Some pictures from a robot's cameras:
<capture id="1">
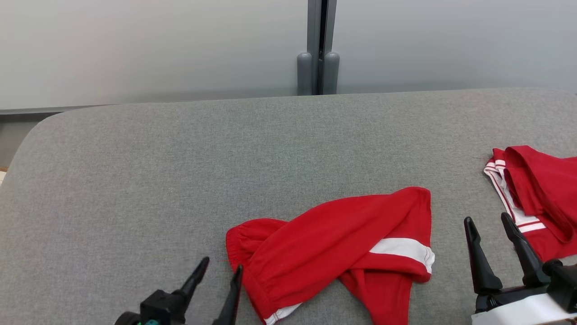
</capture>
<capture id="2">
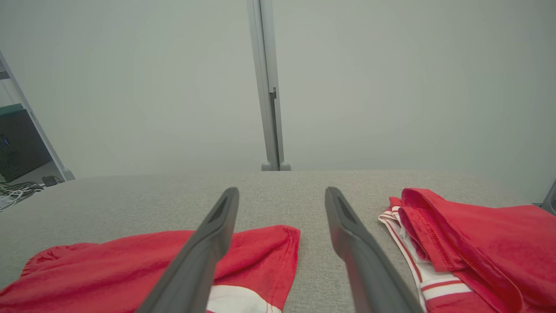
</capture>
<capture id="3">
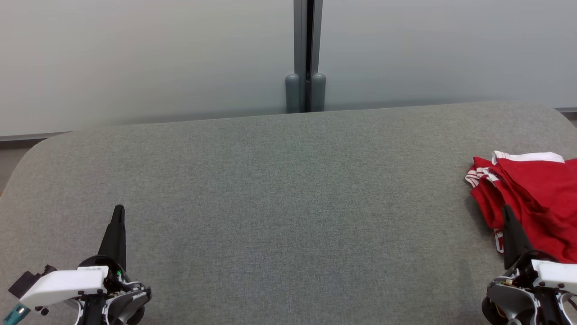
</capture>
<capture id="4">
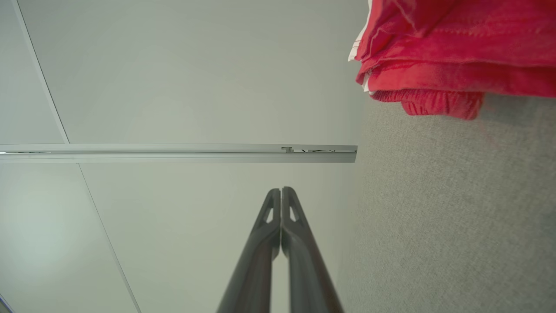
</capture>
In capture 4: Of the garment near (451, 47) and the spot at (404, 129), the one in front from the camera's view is the garment near (451, 47).
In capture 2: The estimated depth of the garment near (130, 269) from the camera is twenty centimetres.
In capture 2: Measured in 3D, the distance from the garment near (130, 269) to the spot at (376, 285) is twenty-three centimetres.
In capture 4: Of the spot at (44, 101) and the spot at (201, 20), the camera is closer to the spot at (201, 20).
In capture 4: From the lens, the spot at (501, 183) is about twelve centimetres away.
